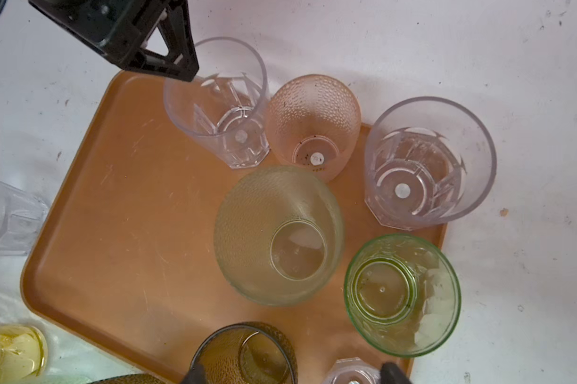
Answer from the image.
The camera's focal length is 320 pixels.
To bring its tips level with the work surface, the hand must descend 19.9 cm.
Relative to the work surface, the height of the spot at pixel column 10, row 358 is 3.4 cm.
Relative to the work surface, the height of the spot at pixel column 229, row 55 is 7.7 cm.
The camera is 30.2 cm above the work surface.
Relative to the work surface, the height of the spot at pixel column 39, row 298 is 0.0 cm.
